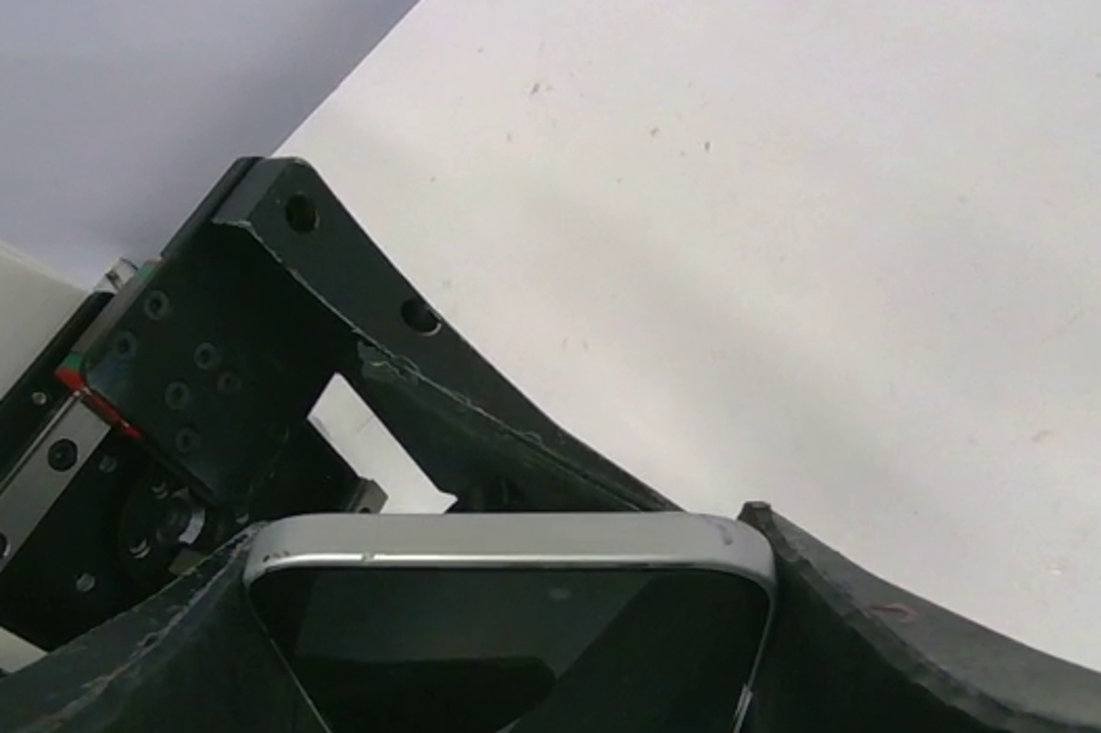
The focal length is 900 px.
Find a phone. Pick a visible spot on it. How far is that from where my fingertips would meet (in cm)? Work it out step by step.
Where the fingertips would meet: at (492, 514), depth ~ 14.9 cm
Phone: at (519, 650), depth ~ 12.2 cm
Ahead = object depth - fingertip depth = 12.2 - 14.9 = -2.7 cm
Right of the fingertips ~ 0.4 cm
Down from the fingertips ~ 1.5 cm
Distance = sqrt(ahead**2 + right**2 + down**2) = sqrt((-2.7)**2 + 0.4**2 + 1.5**2) = 3.1 cm
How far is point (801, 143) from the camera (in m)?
0.464
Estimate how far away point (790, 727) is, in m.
0.117
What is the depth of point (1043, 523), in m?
0.340
